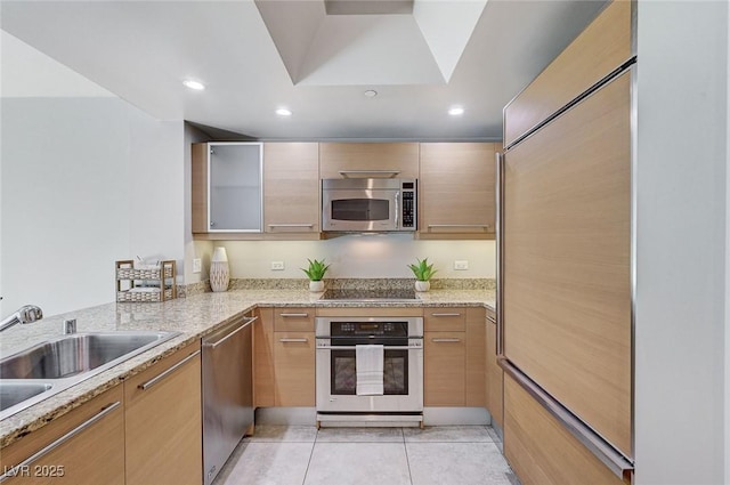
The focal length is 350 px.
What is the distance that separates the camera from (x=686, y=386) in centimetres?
55

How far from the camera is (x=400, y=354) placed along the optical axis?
2428mm

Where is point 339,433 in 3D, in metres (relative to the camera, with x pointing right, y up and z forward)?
(-0.18, -1.31, 2.38)

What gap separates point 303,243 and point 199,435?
5.64 feet

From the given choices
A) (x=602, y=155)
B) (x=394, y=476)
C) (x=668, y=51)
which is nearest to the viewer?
(x=668, y=51)

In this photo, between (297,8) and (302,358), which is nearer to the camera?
(297,8)

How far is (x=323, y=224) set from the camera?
2764mm

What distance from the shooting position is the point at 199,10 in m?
1.33

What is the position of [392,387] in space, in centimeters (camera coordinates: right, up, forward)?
(20, -102, 242)

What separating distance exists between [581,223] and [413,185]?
69.0 inches

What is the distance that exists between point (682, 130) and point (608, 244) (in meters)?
0.43

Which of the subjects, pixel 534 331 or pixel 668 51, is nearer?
pixel 668 51

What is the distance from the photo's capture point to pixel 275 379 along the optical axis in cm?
244

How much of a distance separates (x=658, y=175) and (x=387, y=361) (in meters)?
2.08

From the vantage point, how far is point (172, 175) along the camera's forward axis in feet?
8.60

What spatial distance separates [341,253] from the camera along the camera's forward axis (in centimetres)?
308

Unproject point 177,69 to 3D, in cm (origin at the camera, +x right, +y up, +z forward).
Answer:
(-96, 89, 178)

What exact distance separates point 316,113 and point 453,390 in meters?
2.18

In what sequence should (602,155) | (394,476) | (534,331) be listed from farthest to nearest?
(394,476) → (534,331) → (602,155)

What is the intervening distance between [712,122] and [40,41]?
227cm

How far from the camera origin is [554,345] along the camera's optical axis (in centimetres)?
120

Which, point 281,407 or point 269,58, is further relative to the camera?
point 281,407

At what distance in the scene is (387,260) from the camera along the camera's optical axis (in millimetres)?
3088
